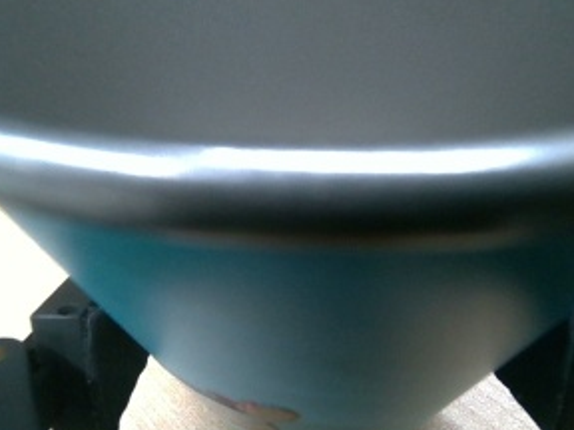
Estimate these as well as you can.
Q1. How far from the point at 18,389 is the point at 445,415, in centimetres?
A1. 11.9 centimetres.

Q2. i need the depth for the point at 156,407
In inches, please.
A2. 5.4 inches.

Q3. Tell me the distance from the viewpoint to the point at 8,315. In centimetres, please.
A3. 16.0 centimetres.

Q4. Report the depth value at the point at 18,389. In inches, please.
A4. 2.2 inches.

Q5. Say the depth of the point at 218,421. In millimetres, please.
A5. 134 millimetres.

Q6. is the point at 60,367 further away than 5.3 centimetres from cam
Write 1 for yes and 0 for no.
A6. 1

